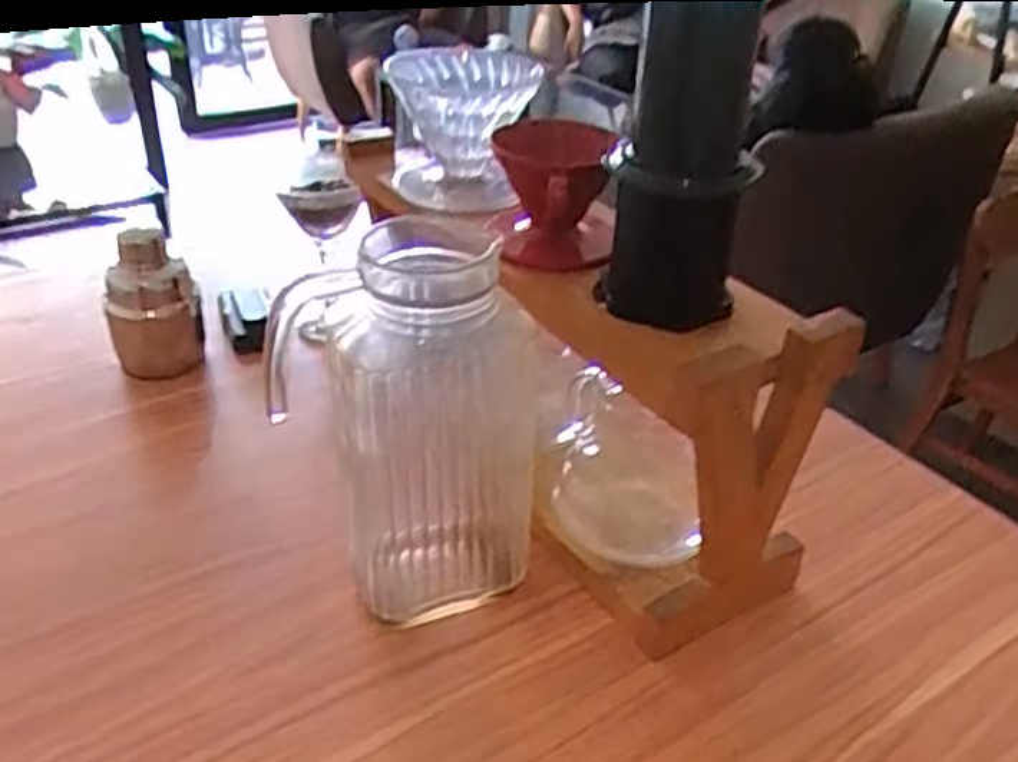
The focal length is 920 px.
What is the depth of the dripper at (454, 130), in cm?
66.5
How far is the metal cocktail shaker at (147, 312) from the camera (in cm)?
80.9
